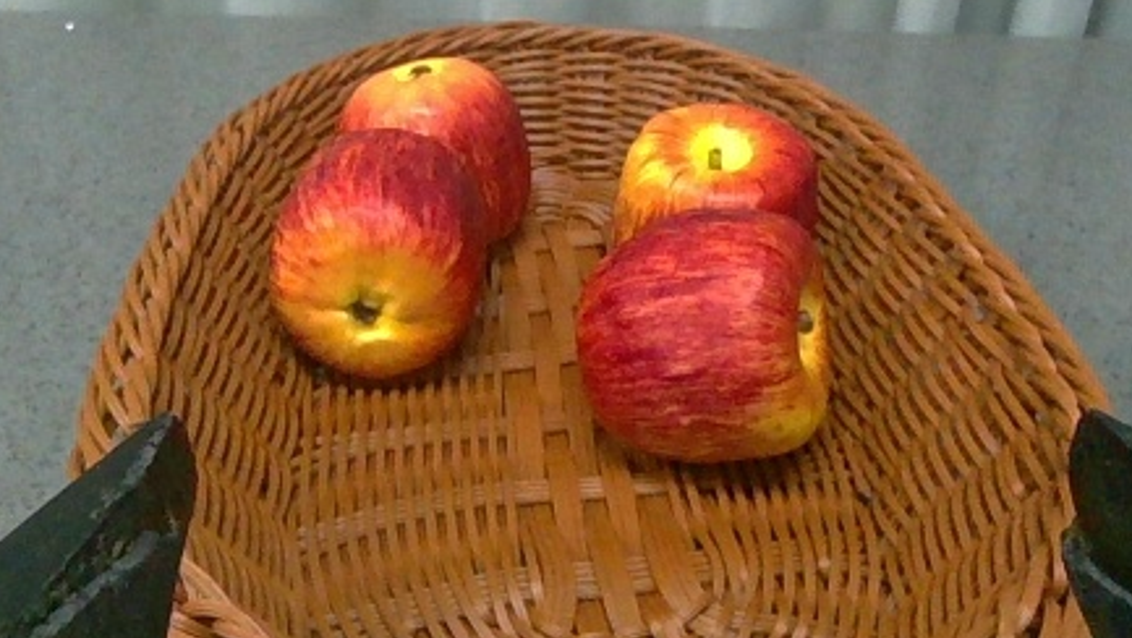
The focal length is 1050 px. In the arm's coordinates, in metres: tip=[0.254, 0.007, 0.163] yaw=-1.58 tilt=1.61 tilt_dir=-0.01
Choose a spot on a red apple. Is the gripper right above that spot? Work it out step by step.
Red apple: at (448, 98)
Going straight down, the gripper lands: below the picture
Error right in the picture ≈ -0.031 m
Error up in the picture ≈ 0.253 m
Picture right, in the arm's axes = (cos(yaw), sin(yaw)) = (cos(-1.58), sin(-1.58)) = (-0.009, -1.000)
Picture up, in the arm's axes = (-sin(yaw), cos(yaw)) = (1.000, -0.009)
Move = error right · picture right + error up · picture up = -0.031 · (-0.009, -1.000) + 0.253 · (1.000, -0.009) = (0.253, 0.029) m
Target = tip + move = (0.254, 0.007) + (0.253, 0.029) = (0.507, 0.036) m
Length of the move = √(0.253² + 0.029²) = 0.255 m
Lined up (within 0.02 m)? 0.255 ≥ 0.02, so no
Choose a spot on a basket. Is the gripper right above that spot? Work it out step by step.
Basket: at (464, 607)
Going straight down, the gripper lands: below the picture
Error right in the picture ≈ -0.019 m
Error up in the picture ≈ 0.097 m
Picture right, in the arm's axes = (cos(yaw), sin(yaw)) = (cos(-1.58), sin(-1.58)) = (-0.009, -1.000)
Picture up, in the arm's axes = (-sin(yaw), cos(yaw)) = (1.000, -0.009)
Move = error right · picture right + error up · picture up = -0.019 · (-0.009, -1.000) + 0.097 · (1.000, -0.009) = (0.097, 0.018) m
Target = tip + move = (0.254, 0.007) + (0.097, 0.018) = (0.351, 0.025) m
Length of the move = √(0.097² + 0.018²) = 0.099 m
Lined up (within 0.02 m)? 0.099 ≥ 0.02, so no
